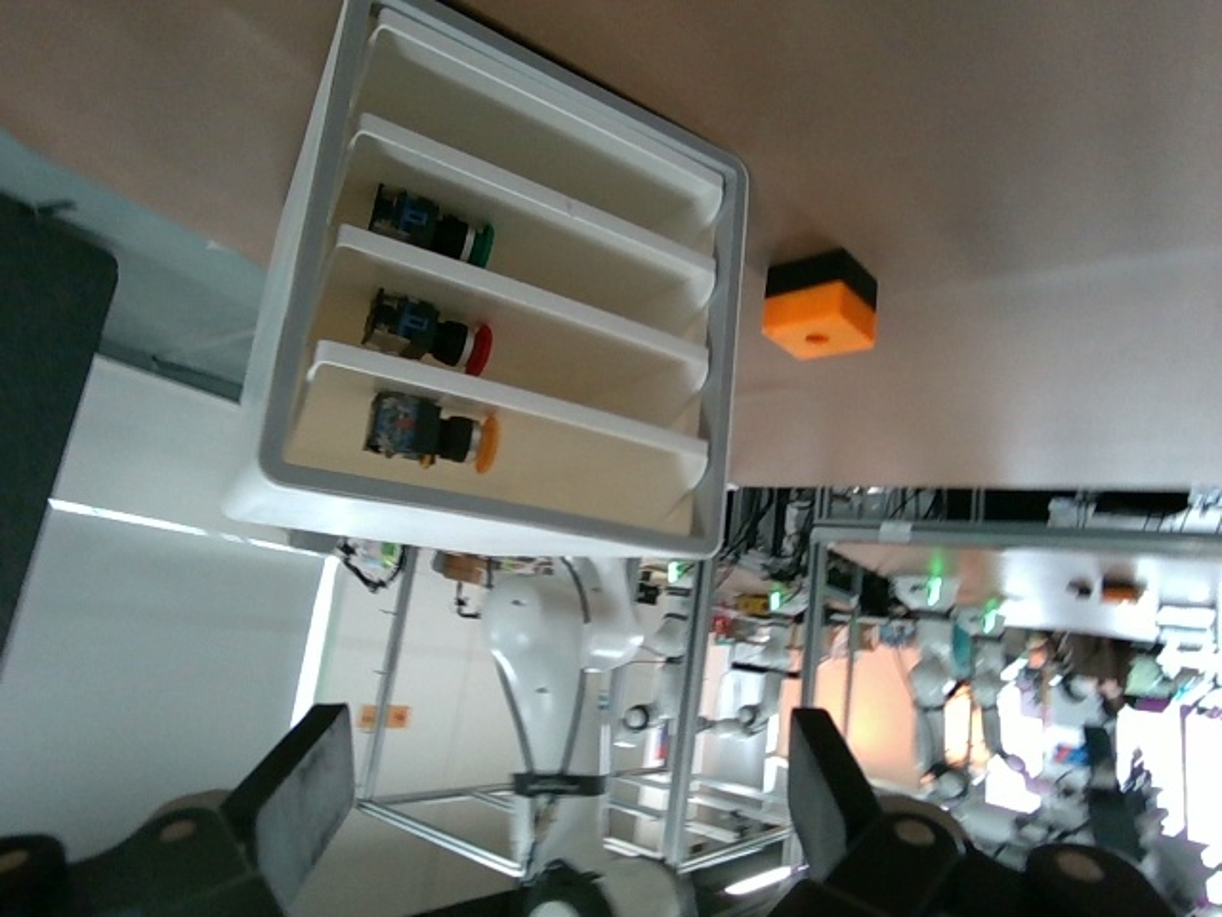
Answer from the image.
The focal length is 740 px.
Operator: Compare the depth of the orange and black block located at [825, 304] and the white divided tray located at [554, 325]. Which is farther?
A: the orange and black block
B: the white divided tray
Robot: A
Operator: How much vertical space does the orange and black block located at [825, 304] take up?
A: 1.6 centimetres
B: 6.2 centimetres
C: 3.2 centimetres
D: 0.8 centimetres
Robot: B
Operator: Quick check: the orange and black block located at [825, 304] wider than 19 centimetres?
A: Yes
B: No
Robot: B
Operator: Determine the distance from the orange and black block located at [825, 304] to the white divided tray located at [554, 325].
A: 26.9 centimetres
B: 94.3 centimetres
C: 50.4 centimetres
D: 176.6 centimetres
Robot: A
